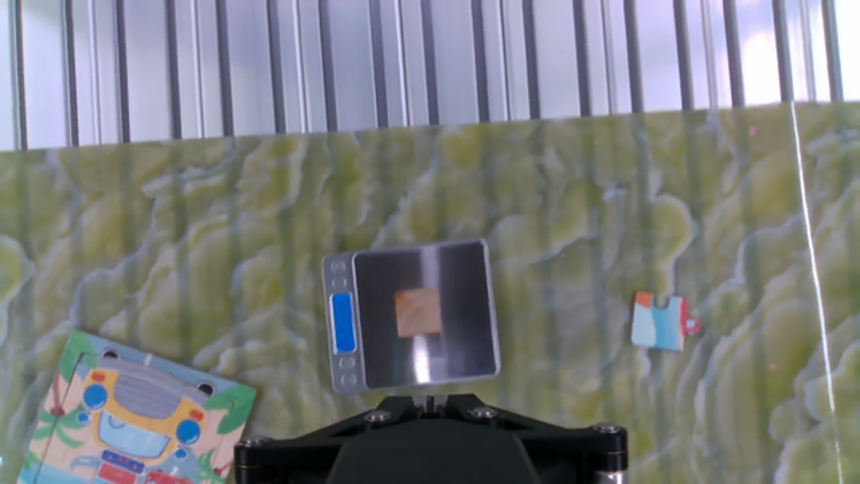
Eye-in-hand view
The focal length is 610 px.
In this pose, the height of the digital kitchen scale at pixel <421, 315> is 2 inches.
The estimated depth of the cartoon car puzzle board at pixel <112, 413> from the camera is 18 inches.
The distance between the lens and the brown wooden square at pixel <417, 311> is 17 inches.
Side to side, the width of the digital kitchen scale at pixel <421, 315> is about 5 inches.
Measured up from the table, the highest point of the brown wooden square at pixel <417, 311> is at 2 inches.
